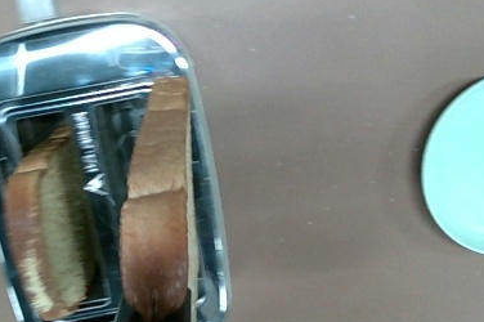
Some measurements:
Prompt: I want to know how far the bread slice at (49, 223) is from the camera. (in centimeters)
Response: 30.2cm.

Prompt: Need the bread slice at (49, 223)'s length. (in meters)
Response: 0.107m.

